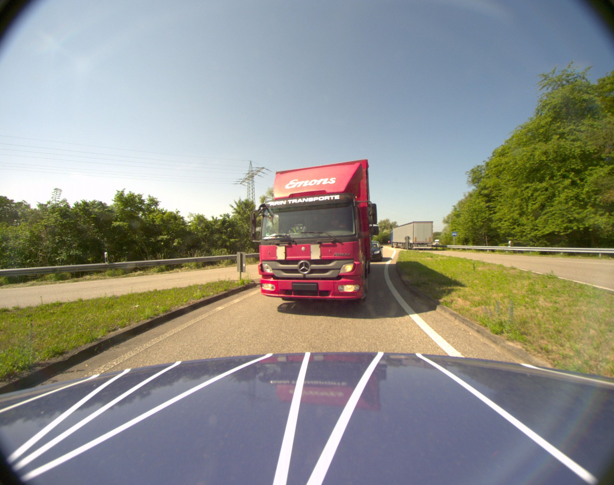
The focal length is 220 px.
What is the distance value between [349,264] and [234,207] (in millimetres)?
27405

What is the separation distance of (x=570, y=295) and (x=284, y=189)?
289 inches

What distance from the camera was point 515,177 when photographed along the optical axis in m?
25.3

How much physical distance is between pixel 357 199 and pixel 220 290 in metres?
4.67

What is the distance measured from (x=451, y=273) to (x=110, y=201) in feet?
69.3

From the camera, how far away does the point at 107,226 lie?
52.2 ft

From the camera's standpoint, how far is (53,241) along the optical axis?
612 inches

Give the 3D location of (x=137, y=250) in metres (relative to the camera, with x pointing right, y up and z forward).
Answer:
(-16.68, -0.53, 21.01)

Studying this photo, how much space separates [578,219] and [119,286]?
32.5 m

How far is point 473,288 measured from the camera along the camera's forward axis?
6220 mm

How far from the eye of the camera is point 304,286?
425cm

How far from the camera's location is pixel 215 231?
2285 cm

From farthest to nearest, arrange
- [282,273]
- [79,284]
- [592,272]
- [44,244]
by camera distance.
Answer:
[44,244] → [79,284] → [592,272] → [282,273]

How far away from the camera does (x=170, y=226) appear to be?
1767 centimetres

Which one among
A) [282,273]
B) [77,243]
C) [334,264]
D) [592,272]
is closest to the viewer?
[334,264]

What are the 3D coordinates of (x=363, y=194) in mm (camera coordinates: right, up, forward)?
(1391, 1286, 5469)

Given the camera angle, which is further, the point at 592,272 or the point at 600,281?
the point at 592,272

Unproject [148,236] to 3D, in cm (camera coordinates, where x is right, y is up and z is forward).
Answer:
(-1448, 75, 1951)

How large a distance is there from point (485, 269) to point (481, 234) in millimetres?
29403

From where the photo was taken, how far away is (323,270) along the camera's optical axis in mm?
4120

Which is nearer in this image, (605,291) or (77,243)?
(605,291)

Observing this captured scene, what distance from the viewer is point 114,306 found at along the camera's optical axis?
5.89 m
